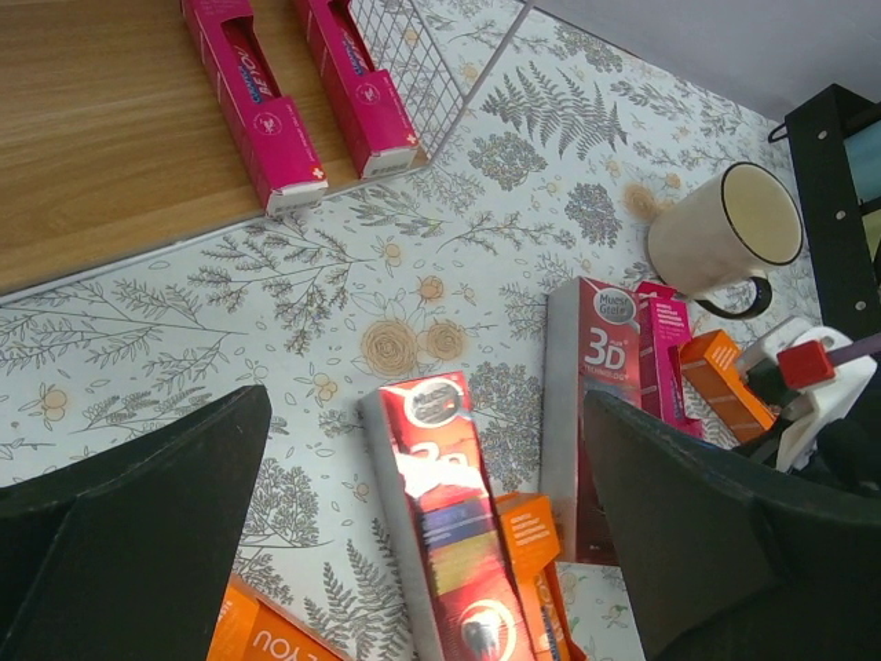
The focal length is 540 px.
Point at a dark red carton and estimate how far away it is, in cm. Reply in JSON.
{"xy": [441, 523], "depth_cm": 30.1}
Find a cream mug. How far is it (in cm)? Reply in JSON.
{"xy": [722, 233], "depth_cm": 40.8}
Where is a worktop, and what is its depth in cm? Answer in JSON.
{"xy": [181, 344], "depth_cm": 31.4}
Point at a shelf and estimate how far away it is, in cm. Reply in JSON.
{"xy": [98, 153], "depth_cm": 31.4}
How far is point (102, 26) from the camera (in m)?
0.337
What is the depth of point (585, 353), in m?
0.375
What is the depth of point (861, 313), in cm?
47.8
